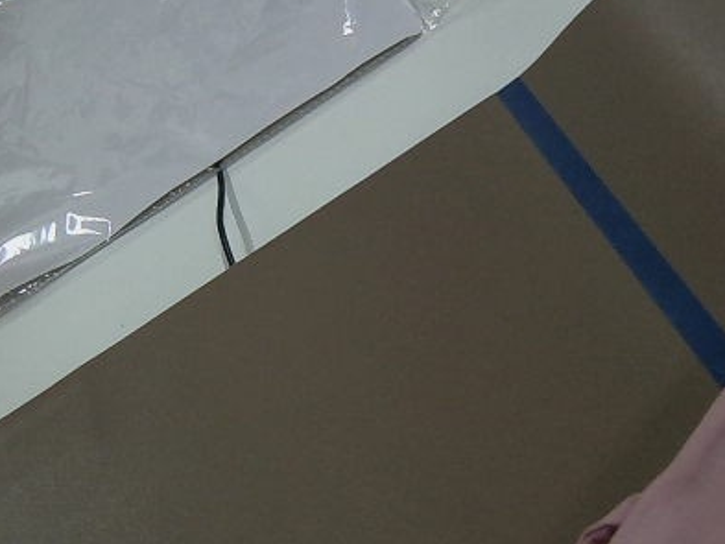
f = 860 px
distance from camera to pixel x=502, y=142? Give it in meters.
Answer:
Approx. 0.299 meters
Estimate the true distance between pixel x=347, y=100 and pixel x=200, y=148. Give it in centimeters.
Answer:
Approx. 9.8 centimeters
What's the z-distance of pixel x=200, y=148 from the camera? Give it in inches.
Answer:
Approx. 20.8 inches
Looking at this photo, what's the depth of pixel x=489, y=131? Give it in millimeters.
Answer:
Approx. 304 millimeters
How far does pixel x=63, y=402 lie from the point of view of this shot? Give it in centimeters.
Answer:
Approx. 33.6 centimeters
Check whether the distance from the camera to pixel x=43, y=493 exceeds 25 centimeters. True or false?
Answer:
True
